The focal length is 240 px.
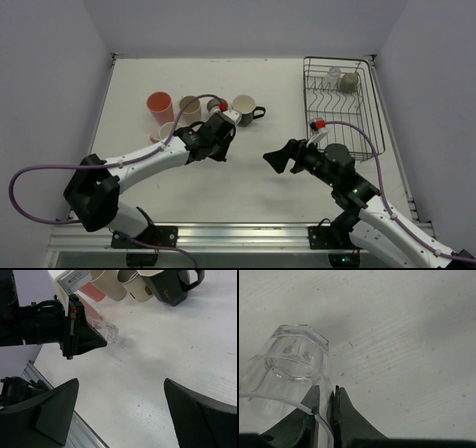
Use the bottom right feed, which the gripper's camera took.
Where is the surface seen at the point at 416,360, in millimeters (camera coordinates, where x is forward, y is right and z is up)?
(229, 55, -2)

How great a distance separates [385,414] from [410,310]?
4.08 inches

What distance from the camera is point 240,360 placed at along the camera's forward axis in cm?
21.4

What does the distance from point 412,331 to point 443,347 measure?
0.108 ft

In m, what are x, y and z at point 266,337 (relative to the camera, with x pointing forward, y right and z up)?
(0.211, -0.083, 0.020)

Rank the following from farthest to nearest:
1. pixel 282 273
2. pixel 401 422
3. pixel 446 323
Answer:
pixel 401 422 > pixel 446 323 > pixel 282 273

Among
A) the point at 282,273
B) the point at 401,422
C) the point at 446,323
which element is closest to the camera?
the point at 282,273

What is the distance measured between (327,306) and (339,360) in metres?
0.05

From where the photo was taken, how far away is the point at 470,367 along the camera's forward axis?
0.771ft

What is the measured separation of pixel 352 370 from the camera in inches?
8.89

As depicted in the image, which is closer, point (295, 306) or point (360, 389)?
point (295, 306)

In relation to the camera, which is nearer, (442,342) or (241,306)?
(241,306)

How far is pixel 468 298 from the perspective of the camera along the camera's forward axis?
0.22 m

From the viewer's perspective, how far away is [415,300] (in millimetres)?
215

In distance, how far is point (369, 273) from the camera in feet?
0.67

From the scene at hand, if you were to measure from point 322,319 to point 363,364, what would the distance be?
5.6cm

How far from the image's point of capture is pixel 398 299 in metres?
0.21

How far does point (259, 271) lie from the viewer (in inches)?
7.75

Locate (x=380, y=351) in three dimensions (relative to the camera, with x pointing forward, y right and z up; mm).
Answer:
(223, 21, 6)

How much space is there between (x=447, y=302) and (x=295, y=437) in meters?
0.19

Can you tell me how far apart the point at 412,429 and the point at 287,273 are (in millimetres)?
193

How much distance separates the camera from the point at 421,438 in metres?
0.25

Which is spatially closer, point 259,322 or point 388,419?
point 259,322
